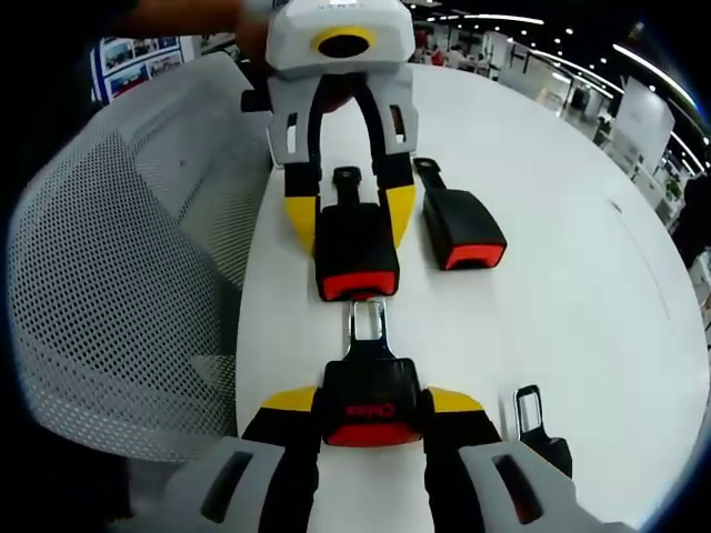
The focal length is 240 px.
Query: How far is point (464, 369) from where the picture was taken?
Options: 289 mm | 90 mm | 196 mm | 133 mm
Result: 133 mm
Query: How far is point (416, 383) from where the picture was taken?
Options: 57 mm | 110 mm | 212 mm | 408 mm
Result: 110 mm
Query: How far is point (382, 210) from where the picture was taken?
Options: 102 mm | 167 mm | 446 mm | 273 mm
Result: 167 mm
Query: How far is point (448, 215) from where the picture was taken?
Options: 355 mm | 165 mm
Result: 165 mm
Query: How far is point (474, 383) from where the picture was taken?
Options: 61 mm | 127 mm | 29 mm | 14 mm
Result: 127 mm
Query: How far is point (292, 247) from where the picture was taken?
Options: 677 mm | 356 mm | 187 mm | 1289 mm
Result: 187 mm
